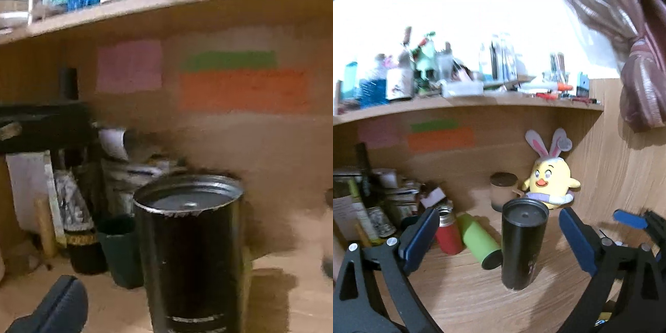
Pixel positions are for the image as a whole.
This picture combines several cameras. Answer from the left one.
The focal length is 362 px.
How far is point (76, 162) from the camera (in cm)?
45.9
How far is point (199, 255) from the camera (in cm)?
18.7
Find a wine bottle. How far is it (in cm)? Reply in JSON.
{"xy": [73, 207], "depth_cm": 47.0}
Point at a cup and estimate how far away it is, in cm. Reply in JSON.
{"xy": [197, 300], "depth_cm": 19.5}
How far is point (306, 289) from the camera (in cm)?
45.9
